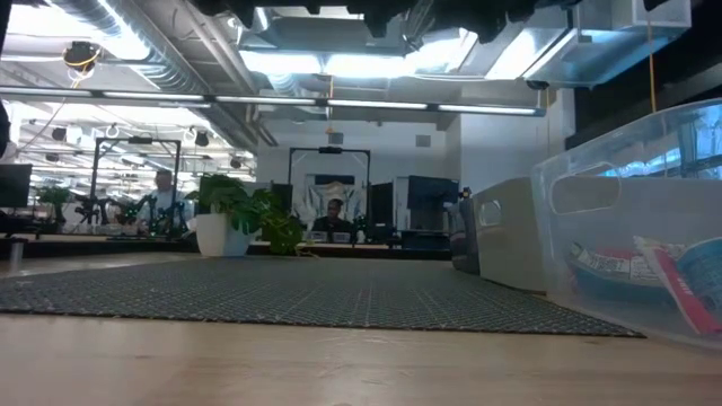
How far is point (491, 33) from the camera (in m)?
0.385
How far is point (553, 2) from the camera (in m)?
0.327
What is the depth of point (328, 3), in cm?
35.3
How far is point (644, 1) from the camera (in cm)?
33.3
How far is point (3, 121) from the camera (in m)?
0.397
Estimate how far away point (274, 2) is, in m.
0.360
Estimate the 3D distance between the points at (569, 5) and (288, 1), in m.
0.264
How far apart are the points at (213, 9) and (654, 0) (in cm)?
41.8
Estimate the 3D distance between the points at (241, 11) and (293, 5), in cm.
5.0
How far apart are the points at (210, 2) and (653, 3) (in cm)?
41.6
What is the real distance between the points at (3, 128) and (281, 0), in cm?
33.3
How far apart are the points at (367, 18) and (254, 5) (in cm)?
11.8
